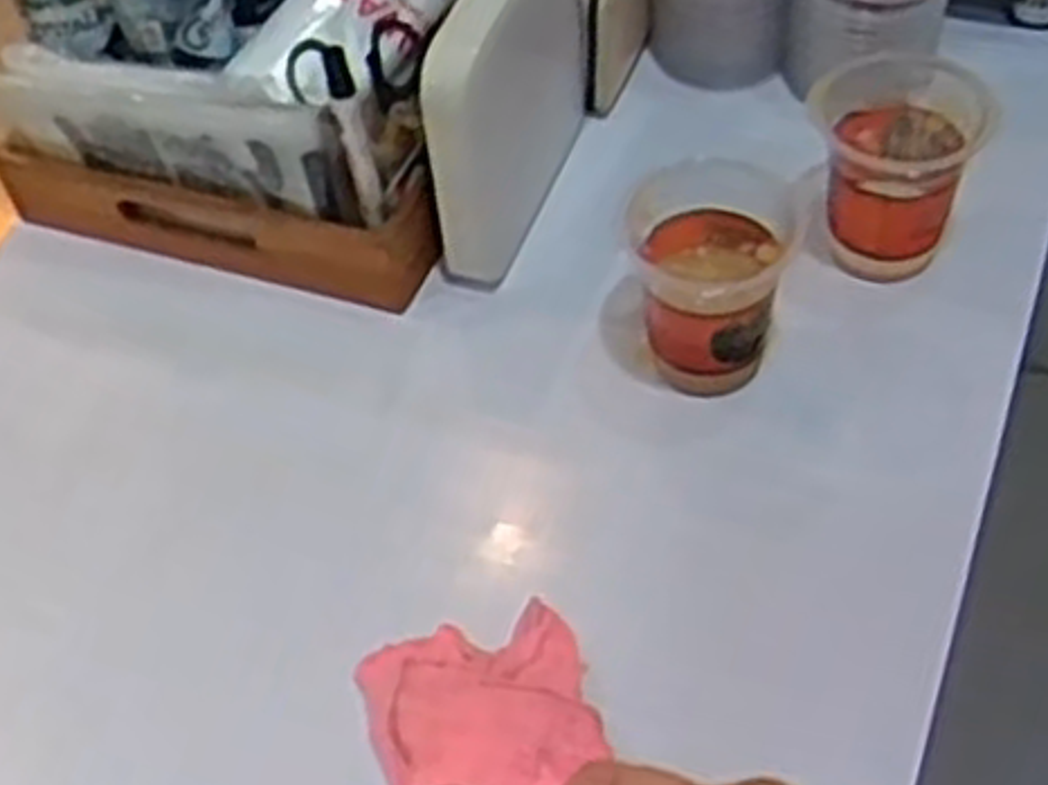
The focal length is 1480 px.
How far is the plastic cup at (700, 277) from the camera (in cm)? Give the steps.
Edges: (712, 159), (712, 395)
Physical size ≈ 12.3 cm
Apparent size = 395 - 159 = 236 px
Depth = focal length · physical size / apparent size = 1480 · 12.3 / 236 = 77.1 cm
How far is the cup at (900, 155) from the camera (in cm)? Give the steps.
Edges: (900, 56), (900, 281)
Physical size ≈ 12.2 cm
Apparent size = 281 - 56 = 225 px
Depth = focal length · physical size / apparent size = 1480 · 12.2 / 225 = 80.2 cm
